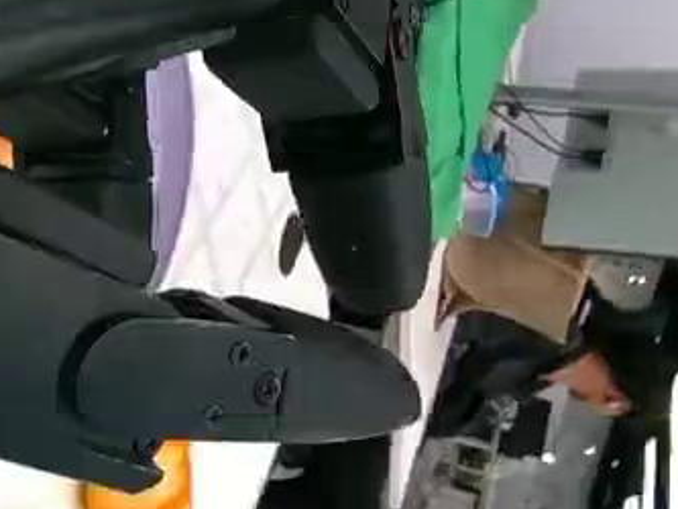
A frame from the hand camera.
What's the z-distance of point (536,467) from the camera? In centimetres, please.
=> 659.7 centimetres
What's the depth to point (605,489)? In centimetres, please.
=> 638.1 centimetres
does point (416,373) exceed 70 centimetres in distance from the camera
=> yes
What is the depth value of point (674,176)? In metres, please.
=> 1.352 metres
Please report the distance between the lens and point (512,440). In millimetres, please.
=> 6470 millimetres
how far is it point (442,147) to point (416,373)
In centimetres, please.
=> 51.6 centimetres
